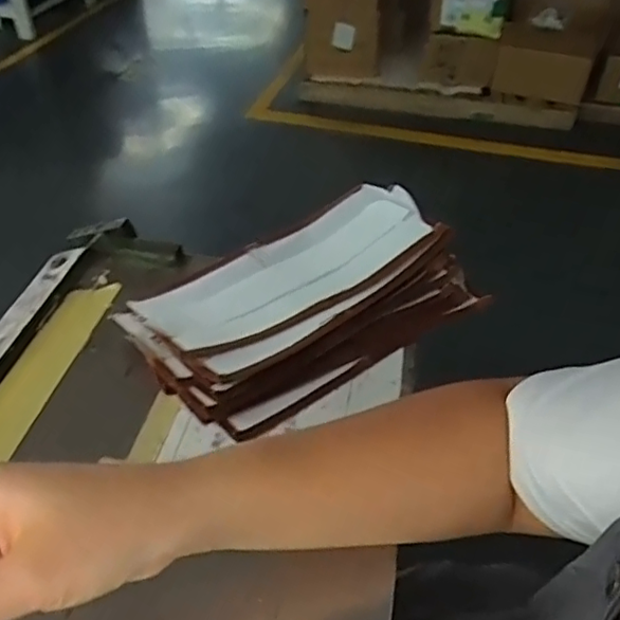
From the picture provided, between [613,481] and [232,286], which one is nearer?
[613,481]

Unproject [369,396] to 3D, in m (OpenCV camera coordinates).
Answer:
(0.041, 0.060, 0.441)

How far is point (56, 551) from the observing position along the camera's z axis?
9.01 inches

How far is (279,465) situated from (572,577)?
0.453ft

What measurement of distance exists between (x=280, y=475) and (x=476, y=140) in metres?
2.631

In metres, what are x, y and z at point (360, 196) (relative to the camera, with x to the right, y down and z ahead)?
(0.043, -0.096, 0.538)

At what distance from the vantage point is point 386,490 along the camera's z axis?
33.3cm

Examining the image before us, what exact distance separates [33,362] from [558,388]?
1.180 feet

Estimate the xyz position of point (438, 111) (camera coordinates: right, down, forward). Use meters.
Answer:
(0.549, -0.846, 2.714)

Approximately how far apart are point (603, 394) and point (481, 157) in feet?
8.470

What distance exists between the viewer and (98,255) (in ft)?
1.802

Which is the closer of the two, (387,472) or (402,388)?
(387,472)

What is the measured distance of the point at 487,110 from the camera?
2.678m

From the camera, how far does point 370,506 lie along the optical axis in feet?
1.080

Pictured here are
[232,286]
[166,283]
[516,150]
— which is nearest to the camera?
[232,286]

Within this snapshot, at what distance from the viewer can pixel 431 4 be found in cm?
253.9

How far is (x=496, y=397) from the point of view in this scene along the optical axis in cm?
35.4

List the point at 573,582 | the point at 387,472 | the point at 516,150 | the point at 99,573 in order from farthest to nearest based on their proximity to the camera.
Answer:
1. the point at 516,150
2. the point at 387,472
3. the point at 573,582
4. the point at 99,573

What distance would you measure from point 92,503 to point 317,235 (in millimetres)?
323

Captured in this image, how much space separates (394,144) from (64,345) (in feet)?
8.427

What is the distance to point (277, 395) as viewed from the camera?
42.8 cm

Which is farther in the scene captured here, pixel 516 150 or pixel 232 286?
pixel 516 150

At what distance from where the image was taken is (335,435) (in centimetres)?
32.5
